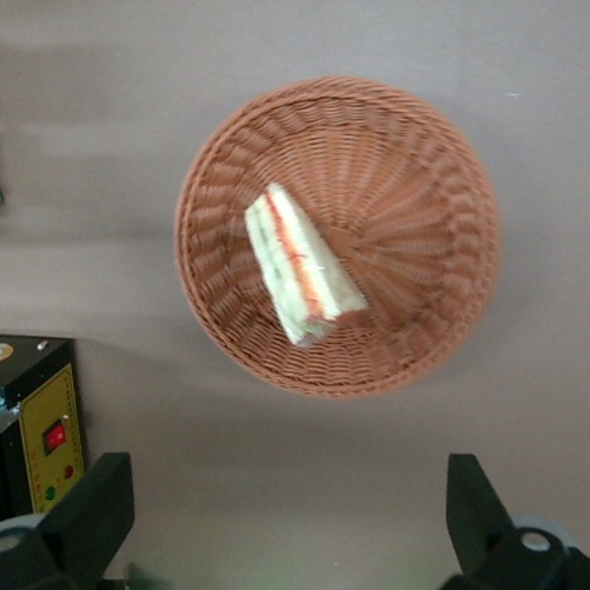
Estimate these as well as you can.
depth at the sandwich (metres) = 0.446
grip width for the sandwich (metres) = 0.063
